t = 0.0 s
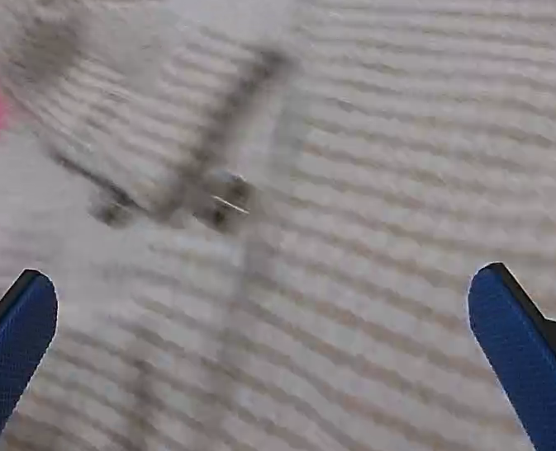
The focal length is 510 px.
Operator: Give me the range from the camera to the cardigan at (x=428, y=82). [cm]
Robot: By my estimate, the cardigan at (x=428, y=82) is 22.0 cm from the camera.
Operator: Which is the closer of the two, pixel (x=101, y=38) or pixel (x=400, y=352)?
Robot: Checking pixel (x=101, y=38) against pixel (x=400, y=352), the one with less depth is pixel (x=400, y=352).
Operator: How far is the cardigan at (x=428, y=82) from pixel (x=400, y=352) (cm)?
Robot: A straight line from the cardigan at (x=428, y=82) to pixel (x=400, y=352) would be 12.2 cm long.
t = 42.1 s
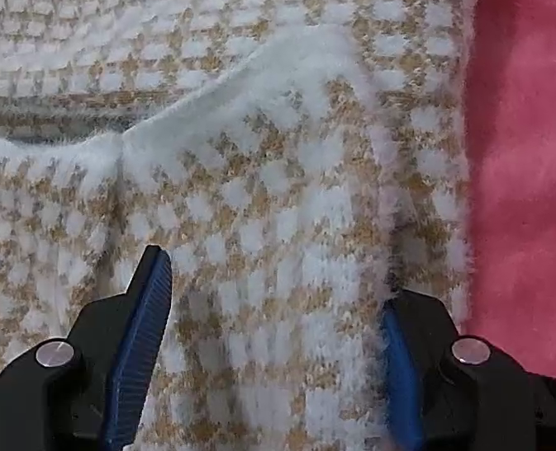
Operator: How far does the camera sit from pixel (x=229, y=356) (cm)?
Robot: The estimated depth of pixel (x=229, y=356) from the camera is 12.3 cm.
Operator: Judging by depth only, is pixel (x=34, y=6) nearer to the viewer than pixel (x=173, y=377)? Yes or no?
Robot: No.
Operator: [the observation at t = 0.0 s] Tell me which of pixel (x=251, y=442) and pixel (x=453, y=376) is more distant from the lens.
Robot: Between pixel (x=251, y=442) and pixel (x=453, y=376), the greater distance from the camera belongs to pixel (x=251, y=442).
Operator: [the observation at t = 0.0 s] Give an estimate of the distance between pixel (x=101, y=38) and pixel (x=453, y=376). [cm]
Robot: Pixel (x=101, y=38) and pixel (x=453, y=376) are 33.1 cm apart.
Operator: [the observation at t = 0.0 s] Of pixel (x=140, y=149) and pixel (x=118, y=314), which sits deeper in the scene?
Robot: Comparing how far pixel (x=140, y=149) and pixel (x=118, y=314) are from the camera, the farther is pixel (x=140, y=149).
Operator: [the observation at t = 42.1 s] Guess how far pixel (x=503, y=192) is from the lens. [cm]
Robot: From the lens, pixel (x=503, y=192) is about 13.2 cm away.
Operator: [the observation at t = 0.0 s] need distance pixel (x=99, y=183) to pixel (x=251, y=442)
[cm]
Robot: distance from pixel (x=99, y=183) to pixel (x=251, y=442) is roughly 17.7 cm
